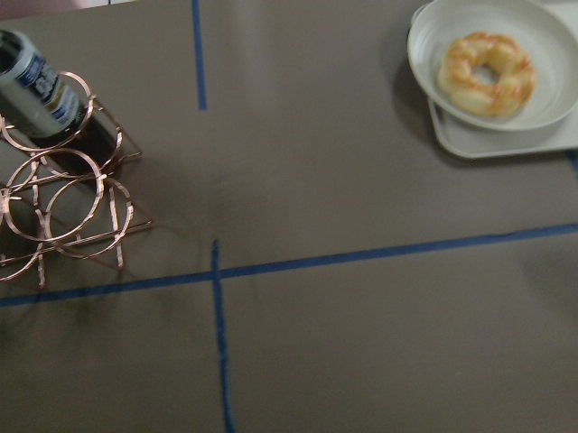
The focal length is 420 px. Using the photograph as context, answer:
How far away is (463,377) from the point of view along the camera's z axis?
1.288ft

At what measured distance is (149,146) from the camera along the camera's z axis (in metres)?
0.497

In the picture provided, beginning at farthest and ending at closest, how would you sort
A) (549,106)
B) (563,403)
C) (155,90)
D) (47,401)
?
(155,90) → (549,106) → (47,401) → (563,403)

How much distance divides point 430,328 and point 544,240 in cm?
15.1

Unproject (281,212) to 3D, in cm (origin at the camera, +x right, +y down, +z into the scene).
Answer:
(-0.9, -0.7, 45.8)

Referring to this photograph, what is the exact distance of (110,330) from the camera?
0.430 meters

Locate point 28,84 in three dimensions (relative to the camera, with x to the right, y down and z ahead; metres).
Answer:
(-0.206, -0.106, 0.329)

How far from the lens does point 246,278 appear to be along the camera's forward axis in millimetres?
437

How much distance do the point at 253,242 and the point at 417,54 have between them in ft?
0.931

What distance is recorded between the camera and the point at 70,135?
1.273 ft

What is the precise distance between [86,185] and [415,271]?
38.0 cm

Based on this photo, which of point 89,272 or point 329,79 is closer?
point 89,272

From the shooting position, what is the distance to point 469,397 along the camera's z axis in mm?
387

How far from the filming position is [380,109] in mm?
490

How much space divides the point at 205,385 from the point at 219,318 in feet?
0.210

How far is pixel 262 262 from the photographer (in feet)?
1.448

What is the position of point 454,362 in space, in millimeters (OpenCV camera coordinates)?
(156, 136, 397)

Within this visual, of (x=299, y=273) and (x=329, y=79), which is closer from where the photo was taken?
(x=299, y=273)

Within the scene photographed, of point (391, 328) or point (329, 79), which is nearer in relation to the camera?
point (391, 328)

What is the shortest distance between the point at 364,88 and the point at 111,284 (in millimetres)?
362

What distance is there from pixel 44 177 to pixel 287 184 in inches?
11.30

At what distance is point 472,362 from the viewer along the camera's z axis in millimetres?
396

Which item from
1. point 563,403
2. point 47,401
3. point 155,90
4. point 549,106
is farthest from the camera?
point 155,90
